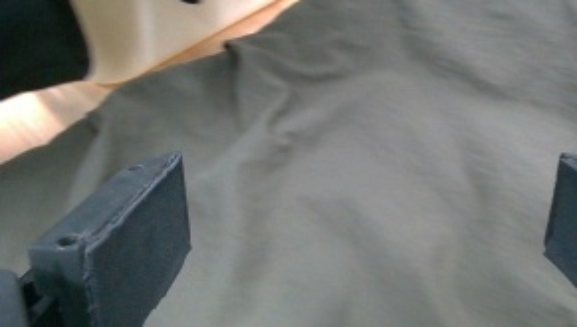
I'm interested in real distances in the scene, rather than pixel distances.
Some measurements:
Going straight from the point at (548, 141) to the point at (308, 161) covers 14 cm.
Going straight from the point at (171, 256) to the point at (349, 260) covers 12 cm.
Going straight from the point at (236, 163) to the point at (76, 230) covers 18 cm.
